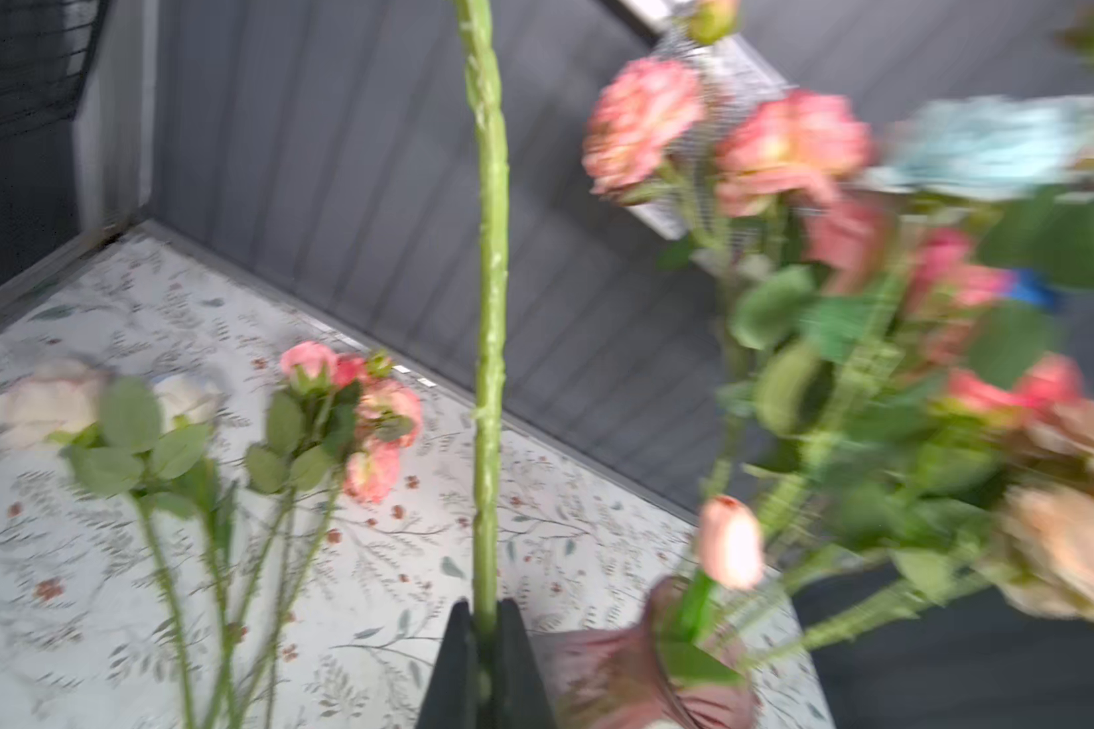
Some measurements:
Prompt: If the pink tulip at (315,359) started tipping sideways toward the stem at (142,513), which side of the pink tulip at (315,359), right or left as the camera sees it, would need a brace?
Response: Left.

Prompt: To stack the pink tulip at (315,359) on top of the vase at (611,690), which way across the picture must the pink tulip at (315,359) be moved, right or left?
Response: Right.

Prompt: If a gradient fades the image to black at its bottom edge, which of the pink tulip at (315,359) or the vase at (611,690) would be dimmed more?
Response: The vase.

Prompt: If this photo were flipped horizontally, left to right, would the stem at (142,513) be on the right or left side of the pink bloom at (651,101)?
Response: Right.

